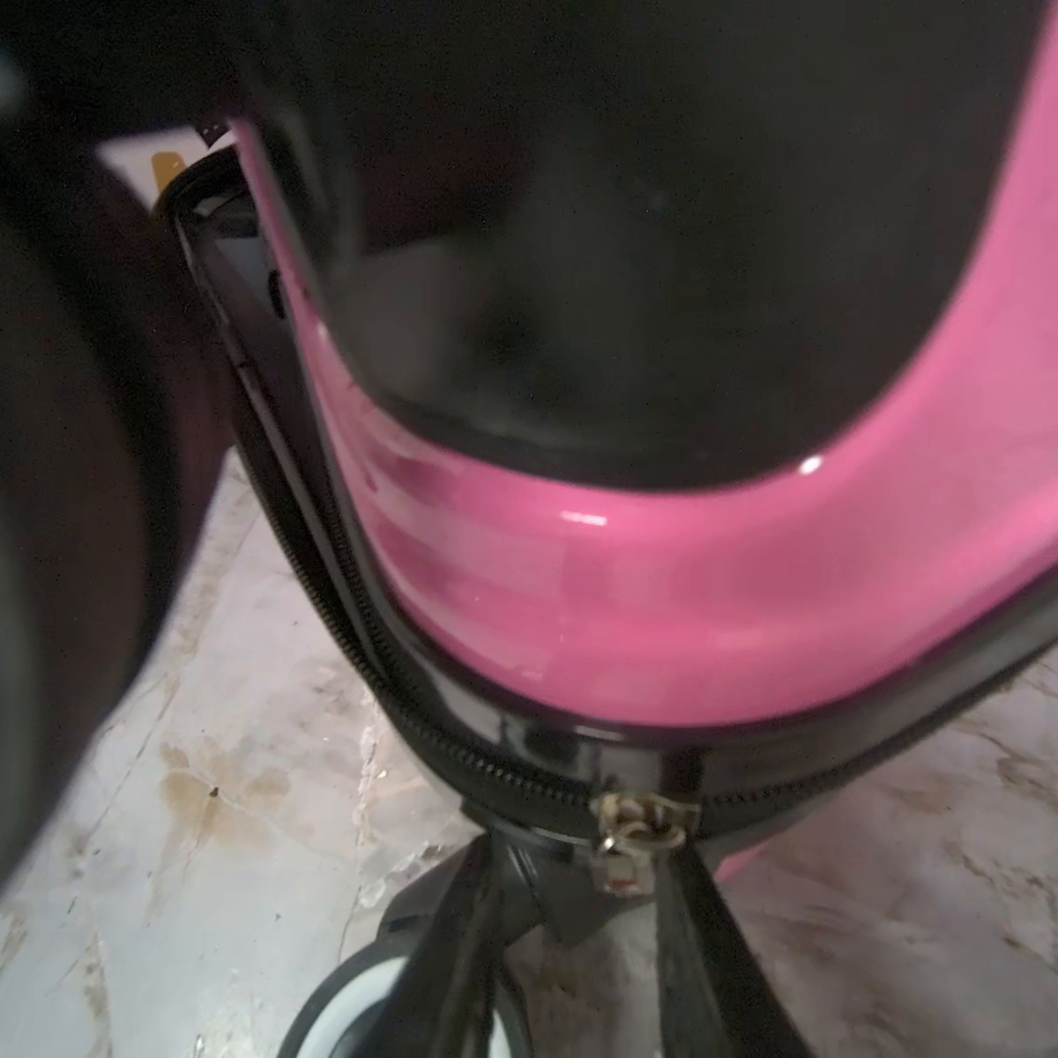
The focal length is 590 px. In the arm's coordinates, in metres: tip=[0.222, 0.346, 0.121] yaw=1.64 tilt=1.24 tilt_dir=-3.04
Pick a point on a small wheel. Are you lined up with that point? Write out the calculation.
Small wheel: pixel (330, 1026)
Going straight down, the gripper lands at: (616, 988)
Gap right in the image ~ -0.070 m
Gap up in the image ~ -0.010 m
Image right, in the arm's axes = (cos(yaw), sin(yaw)) = (cos(1.64), sin(1.64)) = (-0.069, 0.998)
Image up, in the arm's axes = (-sin(yaw), cos(yaw)) = (-0.998, -0.069)
Move = gap right * image right + gap up * image up = -0.070 * (-0.069, 0.998) + (-0.010) * (-0.998, -0.069) = (0.015, -0.069) m
Target = tip + move = (0.222, 0.346) + (0.015, -0.069) = (0.237, 0.277) m
Length of the move = sqrt(0.015**2 + (-0.069)**2) = 0.071 m
Lined up (within 0.02 m)? 0.071 >= 0.02, so no
